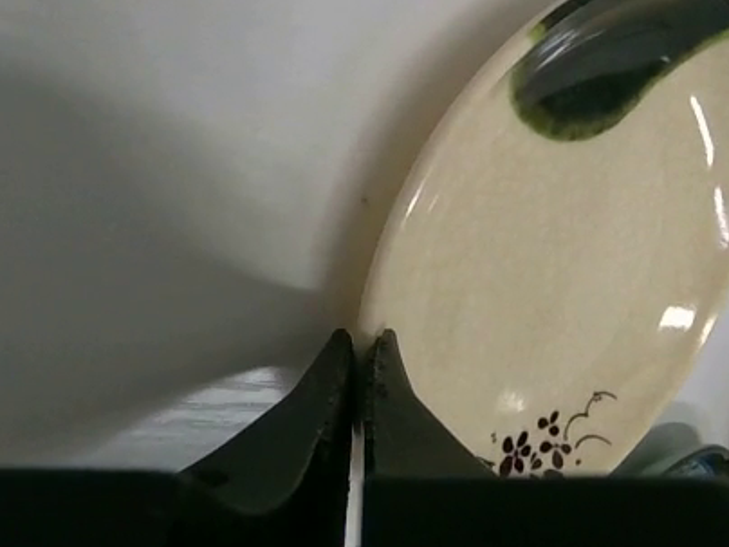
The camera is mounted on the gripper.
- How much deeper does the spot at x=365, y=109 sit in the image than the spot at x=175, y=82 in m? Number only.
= 0.023
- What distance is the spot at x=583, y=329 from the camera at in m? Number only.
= 0.205
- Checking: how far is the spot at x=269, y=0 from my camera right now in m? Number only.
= 0.115
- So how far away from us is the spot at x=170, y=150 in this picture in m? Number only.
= 0.115
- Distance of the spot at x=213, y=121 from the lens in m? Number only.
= 0.118
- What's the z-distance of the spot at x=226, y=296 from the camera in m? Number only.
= 0.132
